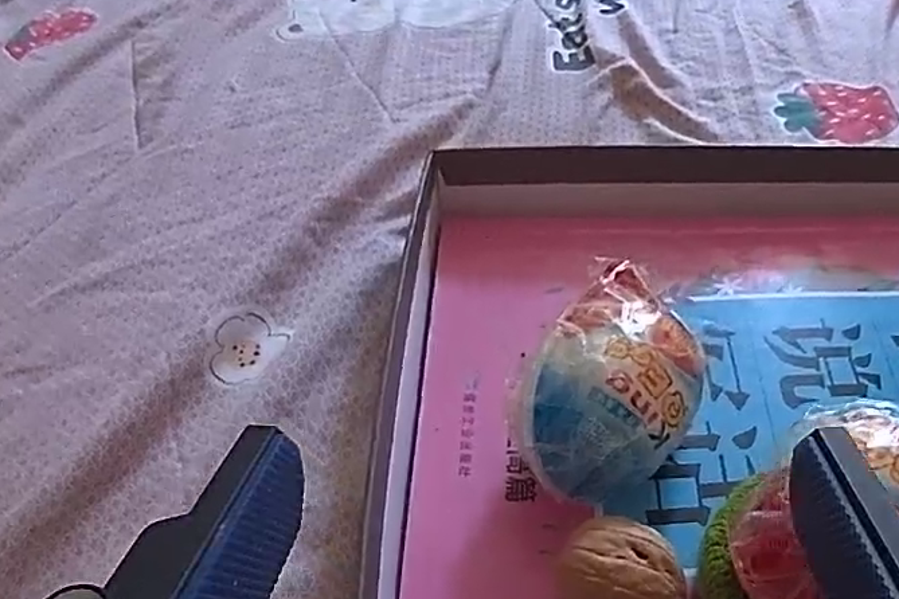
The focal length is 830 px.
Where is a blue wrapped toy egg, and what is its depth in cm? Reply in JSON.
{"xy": [605, 396], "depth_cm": 21.6}
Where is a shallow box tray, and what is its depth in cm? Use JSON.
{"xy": [390, 497], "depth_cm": 22.6}
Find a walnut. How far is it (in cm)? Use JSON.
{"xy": [622, 574], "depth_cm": 19.5}
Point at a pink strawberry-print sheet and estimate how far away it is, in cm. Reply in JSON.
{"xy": [434, 54], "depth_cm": 43.9}
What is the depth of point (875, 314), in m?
0.299
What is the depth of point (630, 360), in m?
0.223
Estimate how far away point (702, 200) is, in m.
0.343
